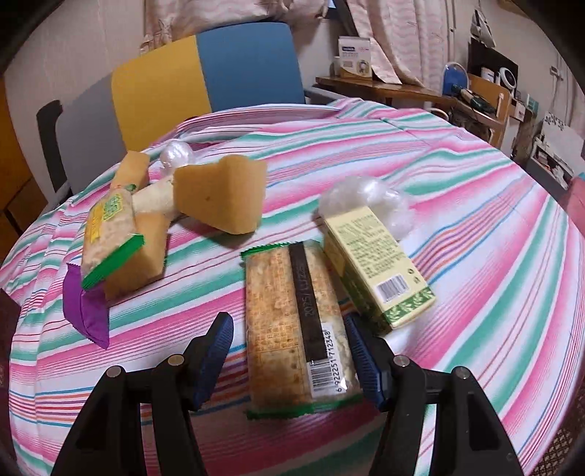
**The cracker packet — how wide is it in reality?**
51mm

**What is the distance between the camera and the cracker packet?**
108mm

